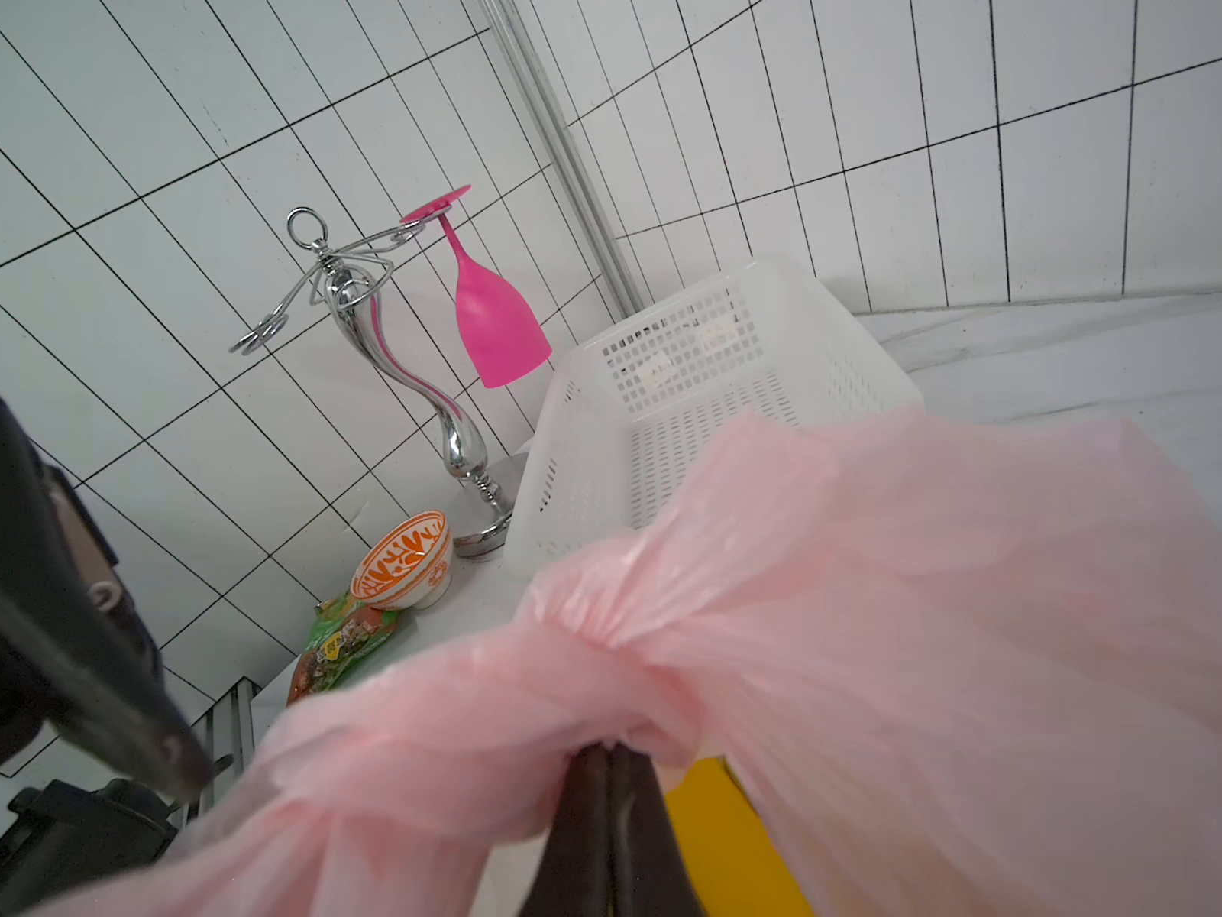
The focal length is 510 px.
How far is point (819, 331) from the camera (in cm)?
42.4
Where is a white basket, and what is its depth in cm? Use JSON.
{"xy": [750, 341], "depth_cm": 57.7}
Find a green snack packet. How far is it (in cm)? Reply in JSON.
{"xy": [353, 628], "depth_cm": 50.7}
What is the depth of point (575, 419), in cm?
53.1
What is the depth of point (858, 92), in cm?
47.5
